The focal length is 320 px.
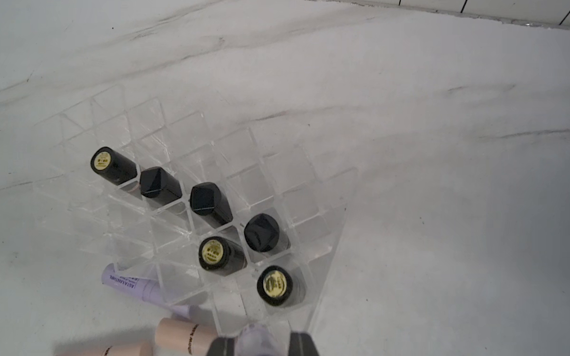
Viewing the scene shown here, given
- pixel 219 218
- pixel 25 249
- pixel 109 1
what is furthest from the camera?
pixel 109 1

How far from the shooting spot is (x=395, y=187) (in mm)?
254

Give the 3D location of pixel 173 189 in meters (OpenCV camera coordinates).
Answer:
(-0.075, 0.007, 0.206)

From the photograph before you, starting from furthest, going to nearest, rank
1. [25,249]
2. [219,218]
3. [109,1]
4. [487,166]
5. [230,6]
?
[109,1] → [230,6] → [25,249] → [487,166] → [219,218]

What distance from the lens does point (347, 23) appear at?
0.311 meters

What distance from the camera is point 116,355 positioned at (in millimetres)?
227

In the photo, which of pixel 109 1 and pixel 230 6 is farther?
pixel 109 1

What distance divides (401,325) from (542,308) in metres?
0.086

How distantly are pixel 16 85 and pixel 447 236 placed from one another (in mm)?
478

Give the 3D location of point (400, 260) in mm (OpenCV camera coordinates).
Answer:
(81, 55, 237)

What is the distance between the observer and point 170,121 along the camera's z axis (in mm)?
306

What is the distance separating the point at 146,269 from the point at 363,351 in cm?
17.8

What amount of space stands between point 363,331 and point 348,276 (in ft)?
0.113

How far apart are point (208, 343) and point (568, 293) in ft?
0.780

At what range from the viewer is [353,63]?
296 mm

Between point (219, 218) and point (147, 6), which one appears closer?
point (219, 218)

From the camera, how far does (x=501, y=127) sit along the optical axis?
258 mm

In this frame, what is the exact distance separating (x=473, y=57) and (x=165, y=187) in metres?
0.269

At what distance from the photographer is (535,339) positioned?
0.212 metres

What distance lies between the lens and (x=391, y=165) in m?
0.260

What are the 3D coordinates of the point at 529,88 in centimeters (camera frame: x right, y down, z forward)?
(19.1, -6.6, 26.5)

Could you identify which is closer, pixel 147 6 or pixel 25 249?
pixel 25 249

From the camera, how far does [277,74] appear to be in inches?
12.00
